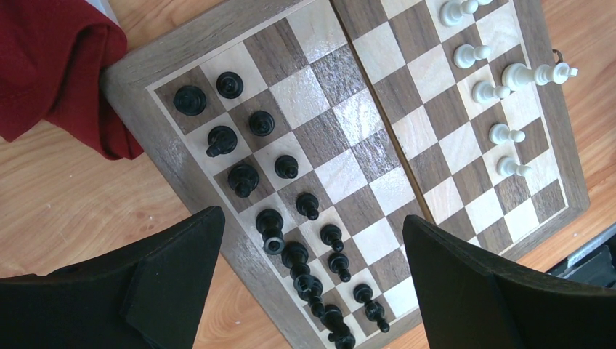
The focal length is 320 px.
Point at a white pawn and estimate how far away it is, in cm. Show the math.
Position in the image: (467, 54)
Edges: (454, 56), (487, 56)
Size in the image = 487 - 454 = 33 px
True size: about 2.2 cm
Distance = focal length * true size / size in the image = 320 * 2.2 / 33 = 21.3 cm
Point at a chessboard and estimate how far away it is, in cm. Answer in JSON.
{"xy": [360, 87], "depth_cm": 20.8}
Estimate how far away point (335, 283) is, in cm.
24.4
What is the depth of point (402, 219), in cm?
24.2
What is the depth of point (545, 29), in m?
0.231
